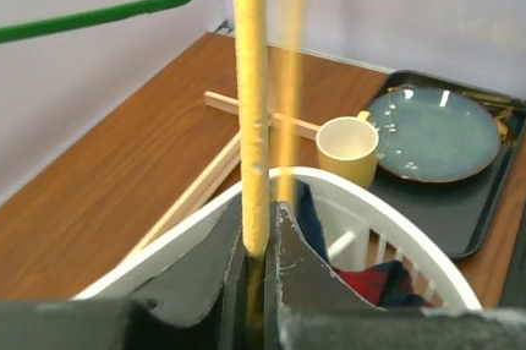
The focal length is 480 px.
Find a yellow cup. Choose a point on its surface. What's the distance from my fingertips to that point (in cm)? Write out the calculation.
Where the fingertips would meet: at (262, 208), depth ≈ 14.8 cm
Yellow cup: at (349, 148), depth ≈ 63.1 cm
Ahead = object depth − fingertip depth = 63.1 − 14.8 = 48.3 cm
Right of the fingertips ≈ 8.7 cm
Down from the fingertips ≈ 0.0 cm
Straight-line distance = √(ahead² + right² + down²) = √(48.3² + 8.7² + 0.0²) = 49.1 cm
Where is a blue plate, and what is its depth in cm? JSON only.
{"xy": [433, 134], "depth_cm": 75.4}
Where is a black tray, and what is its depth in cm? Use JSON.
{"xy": [448, 214], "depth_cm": 64.3}
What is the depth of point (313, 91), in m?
0.877
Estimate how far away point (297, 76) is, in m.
0.915
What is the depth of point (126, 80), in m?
0.913
